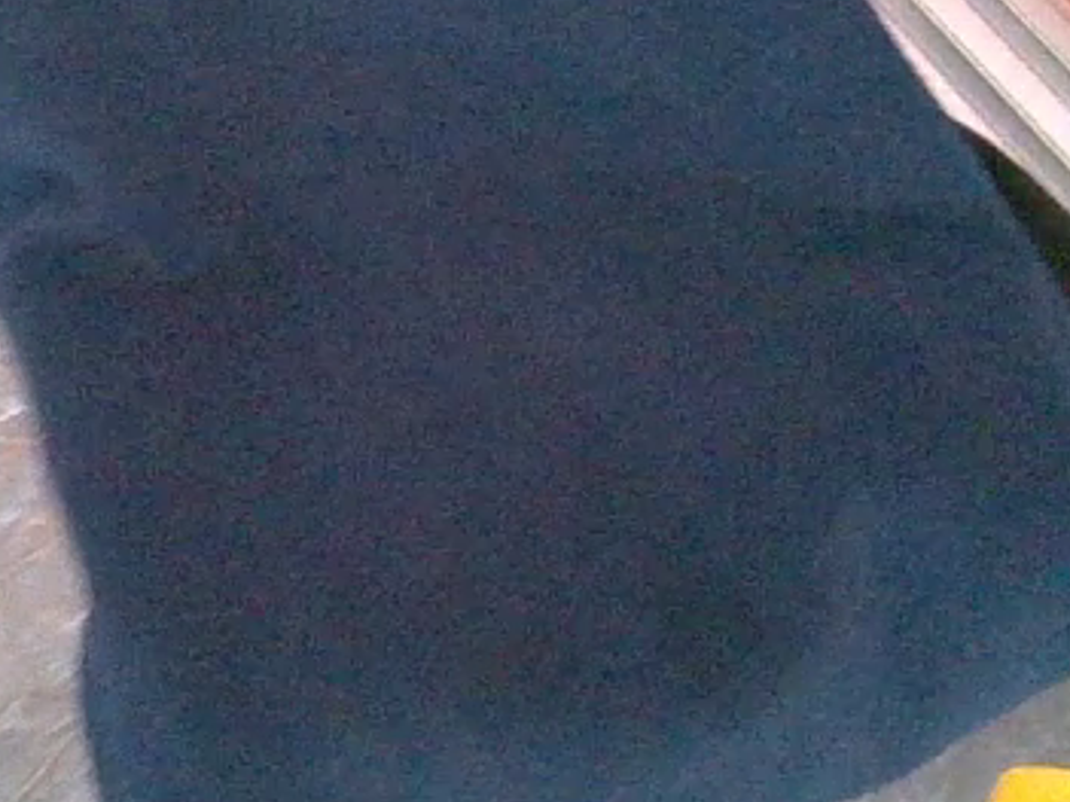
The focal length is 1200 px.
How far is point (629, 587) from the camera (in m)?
0.169
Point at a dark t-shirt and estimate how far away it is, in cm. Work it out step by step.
Pixel: (589, 443)
Endpoints: (70, 511), (944, 120)
Size in the image = sqrt((944 - 70)^2 + (511 - 120)^2) = 957 px
Physical size ≈ 15.2 cm
Distance = focal length * physical size / size in the image = 1200 * 15.2 / 957 = 19.1 cm
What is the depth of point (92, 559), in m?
0.177
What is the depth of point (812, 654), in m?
0.163
